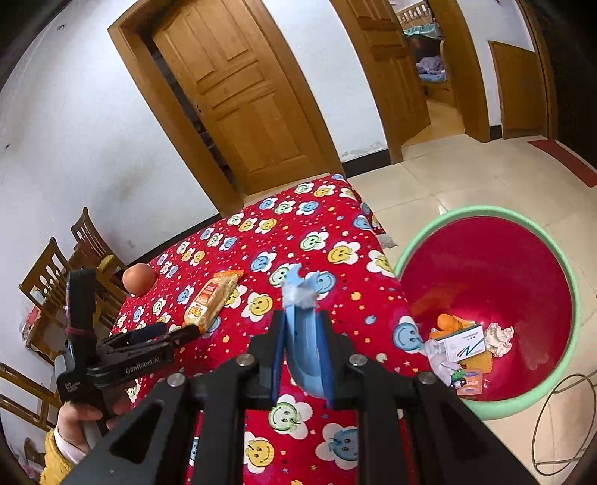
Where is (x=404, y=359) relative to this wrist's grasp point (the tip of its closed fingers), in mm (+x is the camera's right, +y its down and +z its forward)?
(80, 40, 21)

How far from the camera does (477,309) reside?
1.050ft

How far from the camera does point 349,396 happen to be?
65 mm

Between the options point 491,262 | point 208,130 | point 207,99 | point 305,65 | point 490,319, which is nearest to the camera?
point 491,262

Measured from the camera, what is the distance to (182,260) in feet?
1.38

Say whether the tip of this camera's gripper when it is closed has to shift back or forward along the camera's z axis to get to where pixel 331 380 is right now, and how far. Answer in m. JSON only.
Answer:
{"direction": "back", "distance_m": 0.060}

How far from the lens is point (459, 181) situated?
3.459ft

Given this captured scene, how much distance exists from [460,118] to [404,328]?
2.69m

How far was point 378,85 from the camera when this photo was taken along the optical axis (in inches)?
41.35

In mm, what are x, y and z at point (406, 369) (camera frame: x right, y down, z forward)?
(81, 83, 144)

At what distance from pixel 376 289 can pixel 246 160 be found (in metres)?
1.81

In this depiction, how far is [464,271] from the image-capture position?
0.922 ft

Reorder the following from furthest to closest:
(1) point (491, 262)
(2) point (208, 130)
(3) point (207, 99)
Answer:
1. (2) point (208, 130)
2. (3) point (207, 99)
3. (1) point (491, 262)

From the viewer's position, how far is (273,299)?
24.9 centimetres

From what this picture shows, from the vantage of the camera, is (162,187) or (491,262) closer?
(491,262)

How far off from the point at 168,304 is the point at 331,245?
0.28m

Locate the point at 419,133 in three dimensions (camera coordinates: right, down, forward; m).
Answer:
(1.099, -1.143, 1.643)

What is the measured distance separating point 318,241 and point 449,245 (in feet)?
0.59

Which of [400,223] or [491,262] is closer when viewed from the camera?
[491,262]

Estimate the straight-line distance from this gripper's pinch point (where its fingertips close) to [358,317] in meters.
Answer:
0.08

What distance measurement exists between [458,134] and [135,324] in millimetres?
2351

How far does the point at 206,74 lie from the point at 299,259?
1.78 m

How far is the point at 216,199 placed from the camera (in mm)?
1624

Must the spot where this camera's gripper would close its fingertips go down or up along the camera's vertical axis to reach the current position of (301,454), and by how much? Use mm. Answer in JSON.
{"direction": "down", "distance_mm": 109}

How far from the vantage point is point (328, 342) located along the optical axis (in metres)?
0.09

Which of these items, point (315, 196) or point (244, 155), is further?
point (244, 155)

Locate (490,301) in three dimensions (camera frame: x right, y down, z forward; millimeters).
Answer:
(331, 73, 289)
